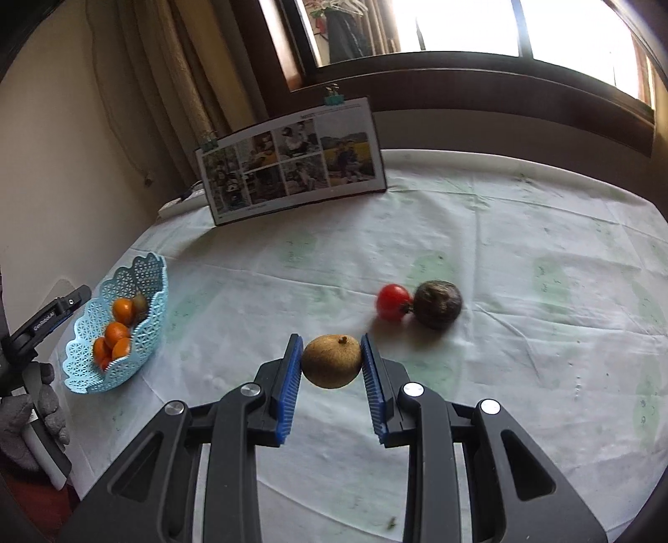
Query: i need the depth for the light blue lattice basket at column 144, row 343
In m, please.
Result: Roughly 0.191 m.
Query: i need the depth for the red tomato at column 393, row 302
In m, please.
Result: Roughly 0.185 m.
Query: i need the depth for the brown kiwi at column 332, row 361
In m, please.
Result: Roughly 0.105 m.
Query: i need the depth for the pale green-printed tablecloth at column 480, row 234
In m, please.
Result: Roughly 0.238 m.
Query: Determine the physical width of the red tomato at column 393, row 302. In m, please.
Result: Roughly 0.026 m.
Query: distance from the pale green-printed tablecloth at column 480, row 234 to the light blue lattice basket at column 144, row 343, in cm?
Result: Roughly 35.7 cm.
